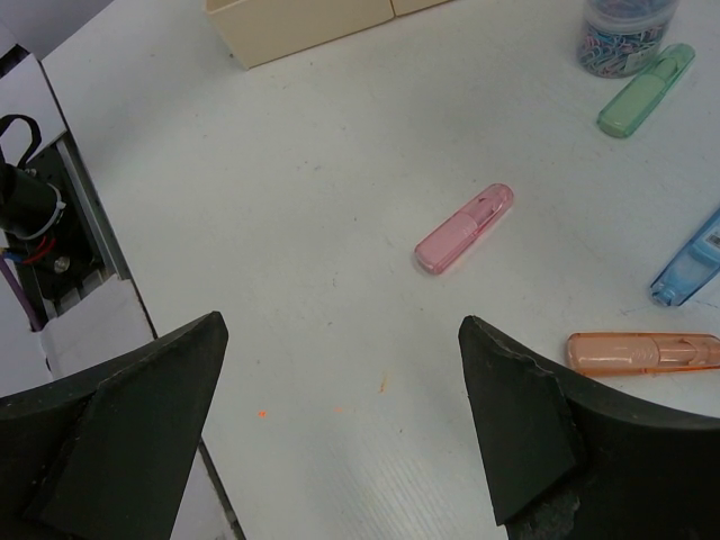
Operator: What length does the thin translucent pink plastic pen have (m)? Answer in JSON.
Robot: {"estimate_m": 0.087}
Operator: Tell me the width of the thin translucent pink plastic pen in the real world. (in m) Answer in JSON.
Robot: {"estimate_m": 0.024}
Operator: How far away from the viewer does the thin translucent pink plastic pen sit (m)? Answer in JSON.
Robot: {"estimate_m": 0.324}
